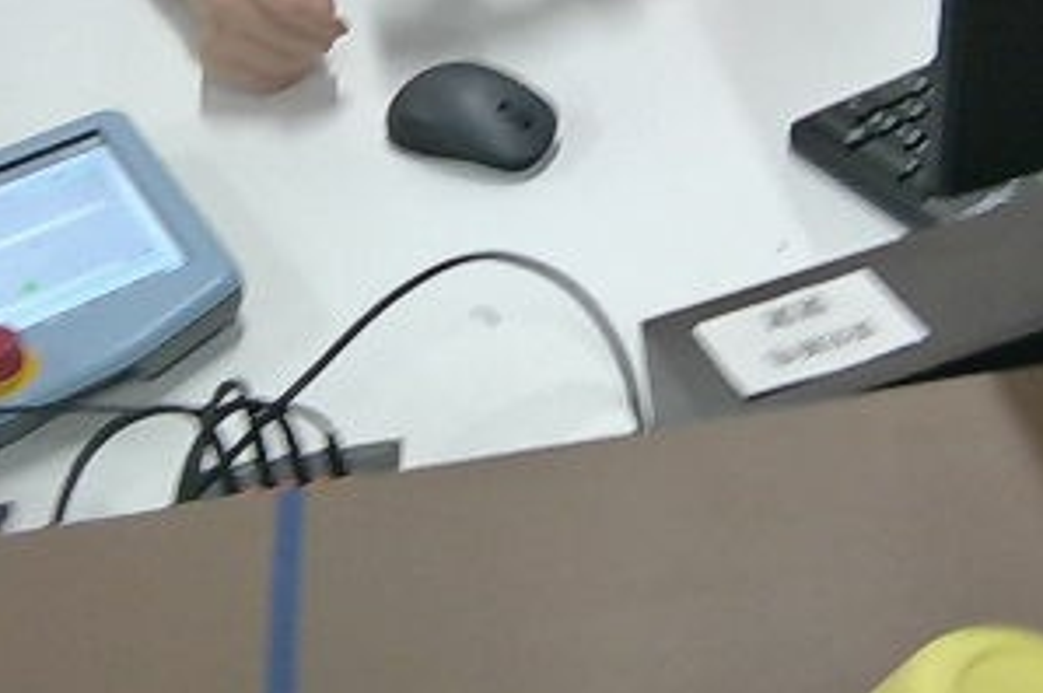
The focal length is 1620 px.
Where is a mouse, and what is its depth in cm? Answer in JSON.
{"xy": [463, 110], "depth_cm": 90.6}
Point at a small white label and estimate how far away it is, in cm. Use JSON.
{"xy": [820, 330], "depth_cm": 65.1}
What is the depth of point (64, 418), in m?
0.768
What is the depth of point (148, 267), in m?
0.817
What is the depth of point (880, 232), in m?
0.809
